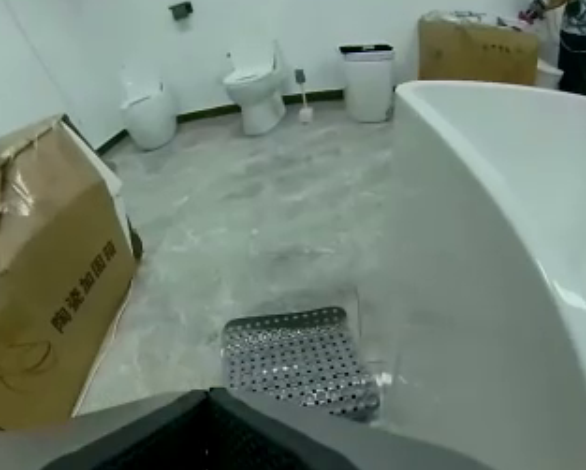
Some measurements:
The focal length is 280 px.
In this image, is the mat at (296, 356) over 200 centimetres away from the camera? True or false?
false
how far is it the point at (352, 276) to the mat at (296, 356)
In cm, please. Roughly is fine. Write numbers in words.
thirty-four centimetres
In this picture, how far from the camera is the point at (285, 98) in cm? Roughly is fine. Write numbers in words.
two hundred fifty-six centimetres
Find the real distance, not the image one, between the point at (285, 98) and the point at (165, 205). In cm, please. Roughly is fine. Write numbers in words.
one hundred seventy-two centimetres
